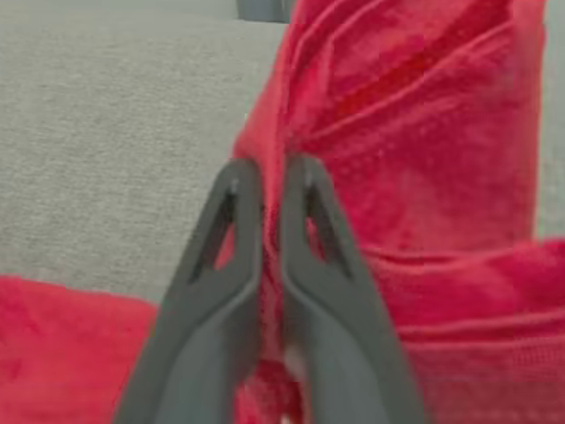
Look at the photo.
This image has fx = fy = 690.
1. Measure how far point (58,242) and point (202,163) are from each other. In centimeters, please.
7.5
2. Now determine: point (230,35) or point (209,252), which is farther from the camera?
point (230,35)
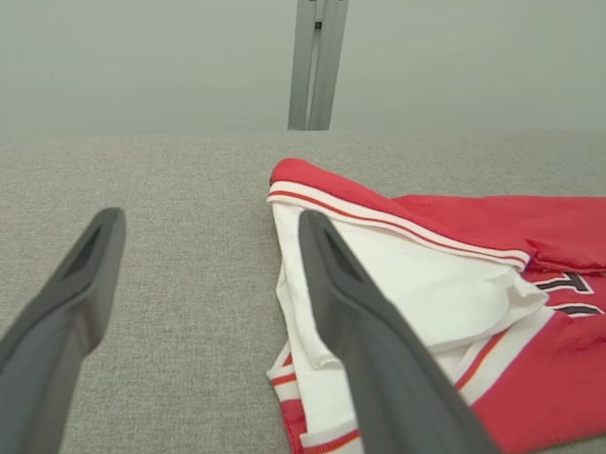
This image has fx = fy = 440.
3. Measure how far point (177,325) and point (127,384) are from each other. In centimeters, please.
4.4
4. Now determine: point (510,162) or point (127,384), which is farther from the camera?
point (510,162)
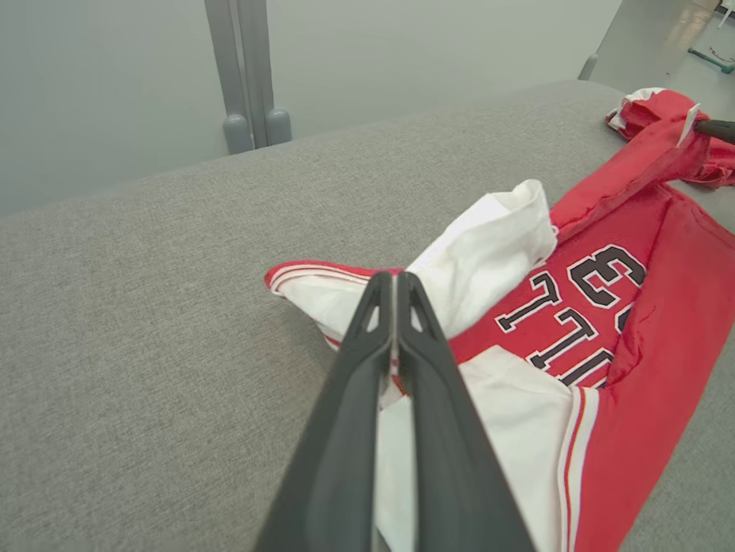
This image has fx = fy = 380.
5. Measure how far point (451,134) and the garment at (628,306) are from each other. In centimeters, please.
24.7
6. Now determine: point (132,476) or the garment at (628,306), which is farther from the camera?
garment at (628,306)
